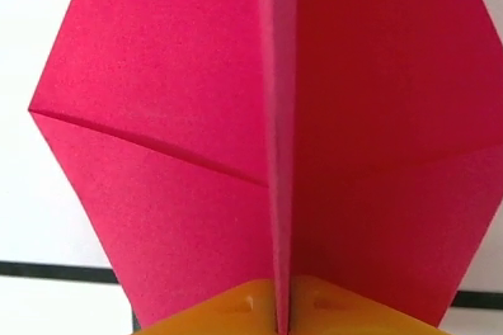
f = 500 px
Input: Is the paper at 277,97 less than 2cm away from the gripper tips or not? Yes or no?
Output: No
